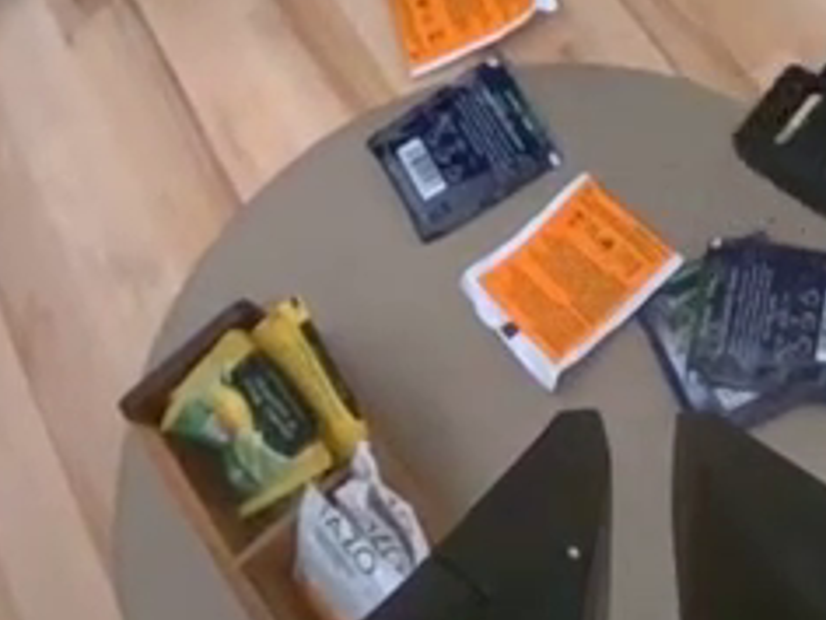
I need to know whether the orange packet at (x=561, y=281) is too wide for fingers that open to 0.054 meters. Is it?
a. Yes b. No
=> a. Yes
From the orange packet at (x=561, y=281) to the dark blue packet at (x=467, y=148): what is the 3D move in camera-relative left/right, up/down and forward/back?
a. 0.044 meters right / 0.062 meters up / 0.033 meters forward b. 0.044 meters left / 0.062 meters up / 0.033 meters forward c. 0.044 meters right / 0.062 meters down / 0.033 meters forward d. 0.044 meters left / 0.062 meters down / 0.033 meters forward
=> b. 0.044 meters left / 0.062 meters up / 0.033 meters forward
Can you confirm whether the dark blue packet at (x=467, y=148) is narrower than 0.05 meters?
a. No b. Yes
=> a. No
